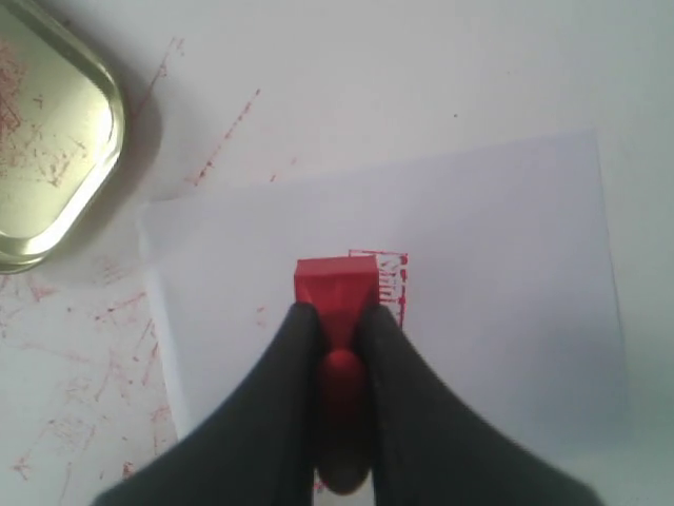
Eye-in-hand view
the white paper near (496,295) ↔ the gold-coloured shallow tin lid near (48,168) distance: 16.1 centimeters
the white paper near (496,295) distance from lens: 17.9 centimeters
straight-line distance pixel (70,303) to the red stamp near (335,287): 12.1 centimeters
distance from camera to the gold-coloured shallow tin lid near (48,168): 18.3 centimeters
